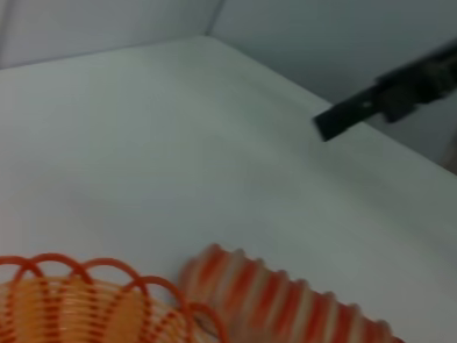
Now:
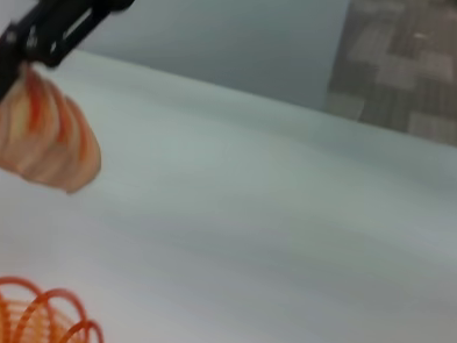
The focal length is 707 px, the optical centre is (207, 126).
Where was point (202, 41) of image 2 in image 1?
[337, 65]
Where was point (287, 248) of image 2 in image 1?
[397, 311]
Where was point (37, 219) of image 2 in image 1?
[167, 212]
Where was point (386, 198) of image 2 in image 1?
out of view
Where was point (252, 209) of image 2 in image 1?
[366, 259]
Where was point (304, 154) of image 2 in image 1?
[420, 211]
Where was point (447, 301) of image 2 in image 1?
out of view
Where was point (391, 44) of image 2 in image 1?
out of view
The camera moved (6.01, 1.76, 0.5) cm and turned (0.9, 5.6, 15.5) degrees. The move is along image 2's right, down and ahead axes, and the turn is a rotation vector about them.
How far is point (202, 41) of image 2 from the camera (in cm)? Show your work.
In image 1: (337, 65)
Lens distortion: small
With the camera's turn undone = (337, 65) rotated by (-0.9, -5.6, -15.5) degrees = (248, 54)
Shift in x = 248 - 202 = 46 px
Pixels from centre = 248 - 207 = 41 px
Depth = (focal length × move right - pixels from centre × move ahead) / shift = (707 × 6.01 - 41 × 0.5) / 46 = (4249.07 - 20.5) / 46 = 4228.57 / 46 = 91.9 cm
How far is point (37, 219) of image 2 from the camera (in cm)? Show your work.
In image 1: (167, 212)
Lens distortion: small
With the camera's turn undone = (167, 212) rotated by (-0.9, -5.6, -15.5) degrees = (124, 241)
Shift in x = 124 - 37 = 87 px
Pixels from centre = 124 - 207 = -83 px
Depth = (focal length × move right - pixels from centre × move ahead) / shift = (707 × 6.01 - (-83) × 0.5) / 87 = (4249.07 - (-41.5)) / 87 = 4290.57 / 87 = 49.3 cm
